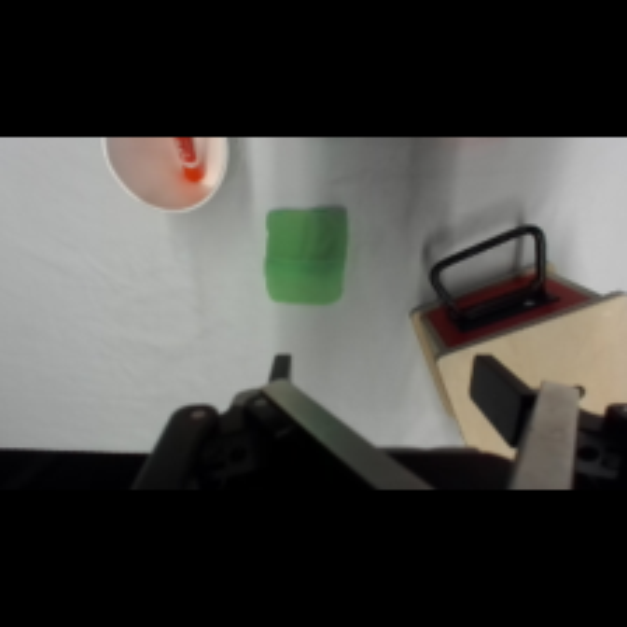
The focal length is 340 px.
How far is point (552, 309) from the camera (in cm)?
29.6
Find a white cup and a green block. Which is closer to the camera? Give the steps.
White cup: at (149, 172), depth ≈ 28.0 cm
Green block: at (306, 256), depth ≈ 32.2 cm
Depths: 28.0 < 32.2
Answer: white cup
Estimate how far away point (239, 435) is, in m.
0.103
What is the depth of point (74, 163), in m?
0.344
